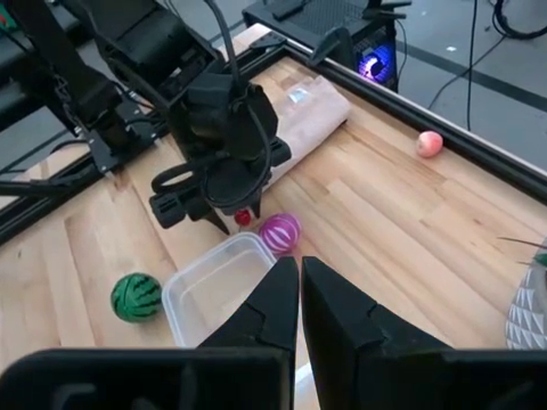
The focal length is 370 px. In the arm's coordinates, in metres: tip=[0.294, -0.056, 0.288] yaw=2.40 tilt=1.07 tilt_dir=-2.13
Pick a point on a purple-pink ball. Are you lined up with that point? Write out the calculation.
Purple-pink ball: pixel (278, 232)
Where the gripper would land if lowered straight down: below the picture
Error right in the picture ≈ -0.082 m
Error up in the picture ≈ 0.202 m
Picture right, in the arm's axes = (cos(yaw), sin(yaw)) = (cos(2.40), sin(2.40)) = (-0.737, 0.675)
Picture up, in the arm's axes = (-sin(yaw), cos(yaw)) = (-0.675, -0.737)
Move = error right · picture right + error up · picture up = -0.082 · (-0.737, 0.675) + 0.202 · (-0.675, -0.737) = (-0.076, -0.204) m
Target = tip + move = (0.294, -0.056) + (-0.076, -0.204) = (0.218, -0.260) m
Distance to move = √((-0.076)² + (-0.204)²) = 0.218 m
Lined up (within 0.02 m)? 0.218 ≥ 0.02, so no
